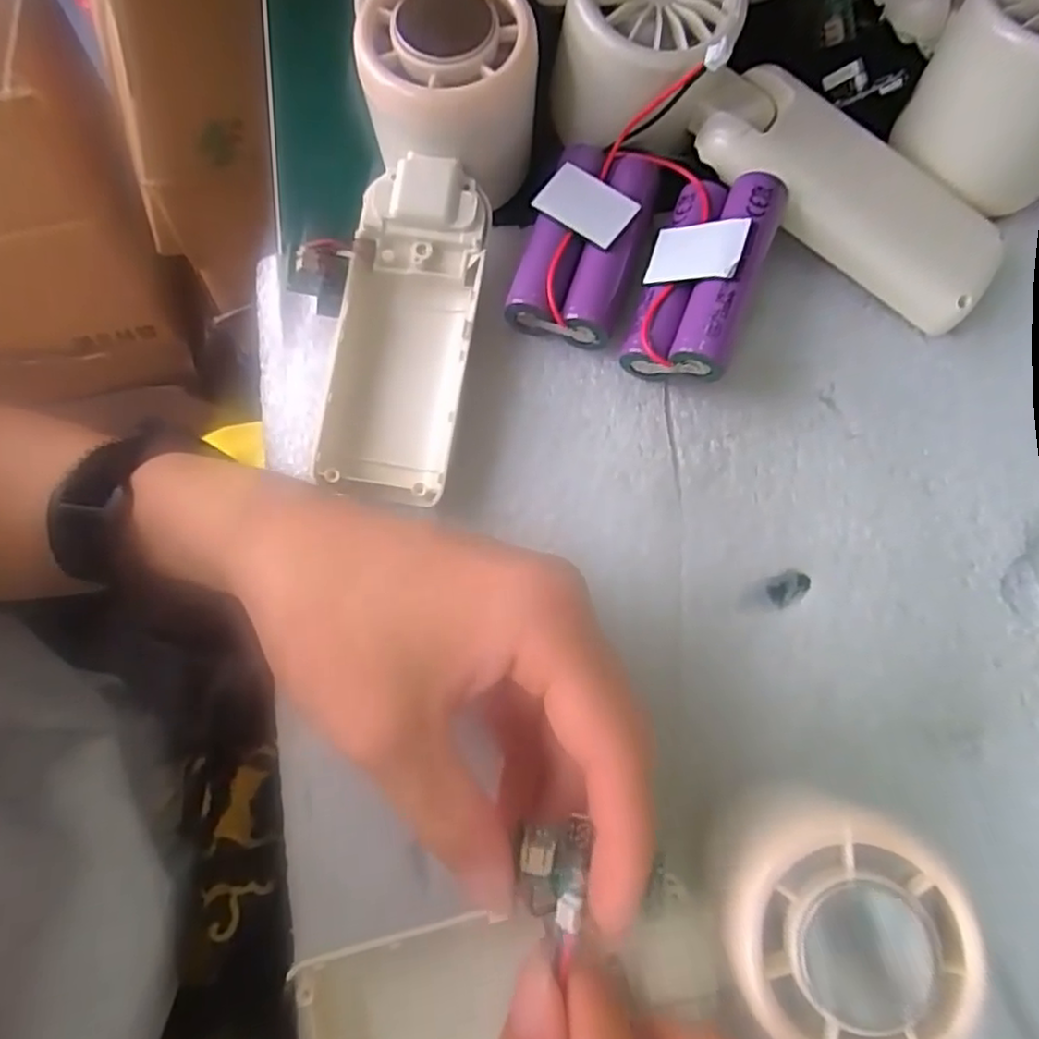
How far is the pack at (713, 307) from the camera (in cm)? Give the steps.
Opposite edges: (748, 173), (669, 376)
True span ≈ 7.0 cm
Span in pixels = √((748 - 669)² + (376 - 173)²) = 218 px
Focal length ≈ 680 px
Depth = focal length × true span / span in pixels = 680 × 7.0 / 218 = 21.8 cm
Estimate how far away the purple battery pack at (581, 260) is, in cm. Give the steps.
Opposite edges: (626, 156), (576, 345)
True span ≈ 6.6 cm
Span in pixels = √((626 - 576)² + (345 - 156)²) = 196 px
Depth = focal length × true span / span in pixels = 680 × 6.6 / 196 = 22.9 cm
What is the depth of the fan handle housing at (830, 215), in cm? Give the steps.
Opposite edges: (707, 90), (984, 294)
True span ≈ 11.5 cm
Span in pixels = √((984 - 707)² + (294 - 90)²) = 344 px
Depth = focal length × true span / span in pixels = 680 × 11.5 / 344 = 22.7 cm
